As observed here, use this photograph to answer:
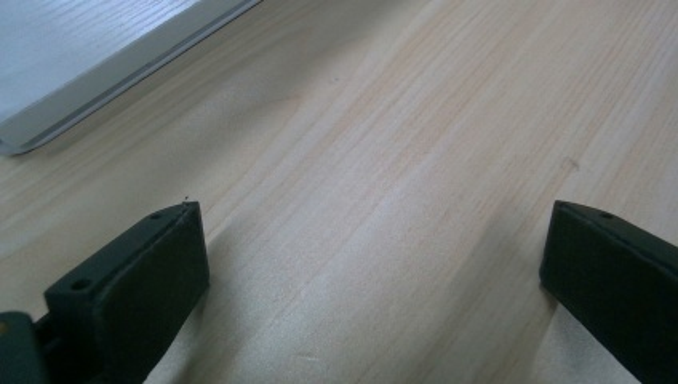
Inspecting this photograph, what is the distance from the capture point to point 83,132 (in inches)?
6.00

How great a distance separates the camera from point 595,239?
76mm

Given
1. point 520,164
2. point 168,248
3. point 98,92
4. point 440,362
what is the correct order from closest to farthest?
point 168,248
point 440,362
point 520,164
point 98,92

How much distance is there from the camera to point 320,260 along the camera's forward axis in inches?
4.86

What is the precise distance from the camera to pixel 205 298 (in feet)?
0.373

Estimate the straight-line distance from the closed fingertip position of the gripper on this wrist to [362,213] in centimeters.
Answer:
1.8

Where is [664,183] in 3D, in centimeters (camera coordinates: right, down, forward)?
(12.7, -0.3, 13.4)

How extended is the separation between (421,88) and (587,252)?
10.1cm

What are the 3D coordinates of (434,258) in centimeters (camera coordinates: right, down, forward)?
(3.4, 2.4, 12.3)

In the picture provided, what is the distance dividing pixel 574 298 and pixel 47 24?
23.8 cm

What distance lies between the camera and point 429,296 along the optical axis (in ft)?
0.383

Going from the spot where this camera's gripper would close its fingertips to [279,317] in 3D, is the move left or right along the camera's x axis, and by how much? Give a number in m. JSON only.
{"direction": "left", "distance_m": 0.030}

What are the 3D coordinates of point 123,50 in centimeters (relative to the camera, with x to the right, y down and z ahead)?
(-9.8, -6.5, 15.8)

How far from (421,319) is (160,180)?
114mm

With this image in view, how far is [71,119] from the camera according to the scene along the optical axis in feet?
0.515

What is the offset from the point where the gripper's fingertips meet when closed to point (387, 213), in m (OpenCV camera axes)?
(0.008, 0.002, 0.018)

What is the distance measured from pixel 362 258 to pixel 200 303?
0.056 meters

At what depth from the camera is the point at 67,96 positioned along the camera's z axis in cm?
15.2

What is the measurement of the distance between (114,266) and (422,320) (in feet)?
0.296

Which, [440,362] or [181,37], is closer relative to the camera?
[440,362]

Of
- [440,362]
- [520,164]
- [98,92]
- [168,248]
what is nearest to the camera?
[168,248]

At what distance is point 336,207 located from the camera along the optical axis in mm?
132

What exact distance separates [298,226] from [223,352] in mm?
49

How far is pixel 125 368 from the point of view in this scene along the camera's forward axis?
2.49 inches

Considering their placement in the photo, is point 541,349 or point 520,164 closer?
point 541,349

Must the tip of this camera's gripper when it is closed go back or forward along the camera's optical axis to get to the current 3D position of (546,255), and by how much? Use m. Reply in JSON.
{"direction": "back", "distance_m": 0.020}

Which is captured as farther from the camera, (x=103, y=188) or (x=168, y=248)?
(x=103, y=188)
